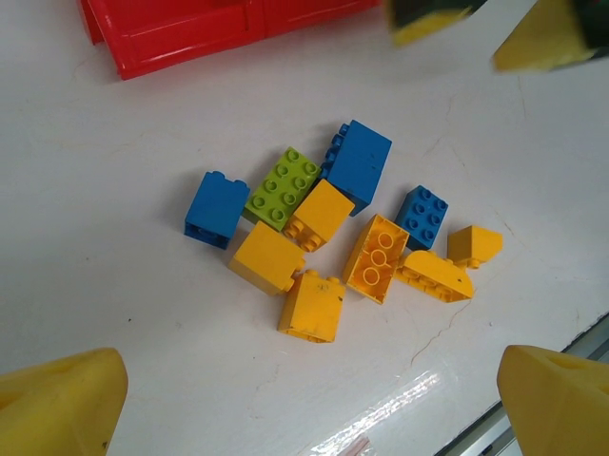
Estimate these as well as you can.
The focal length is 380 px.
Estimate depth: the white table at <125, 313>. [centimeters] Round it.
24
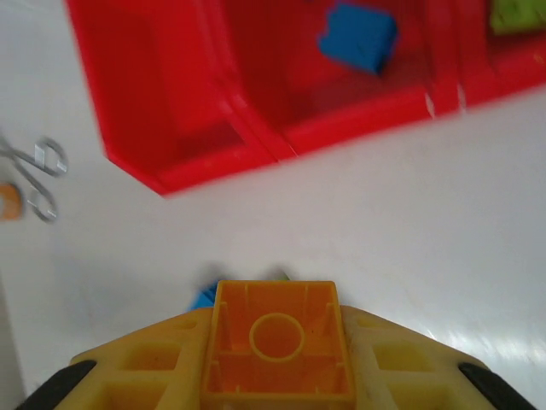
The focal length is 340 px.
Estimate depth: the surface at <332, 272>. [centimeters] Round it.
27
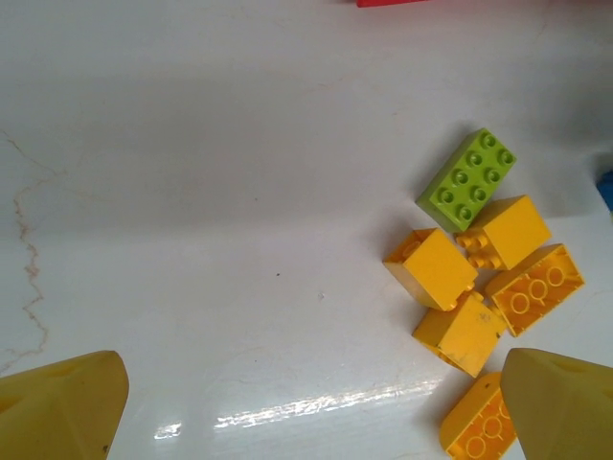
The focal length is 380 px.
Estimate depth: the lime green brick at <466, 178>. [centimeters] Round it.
23
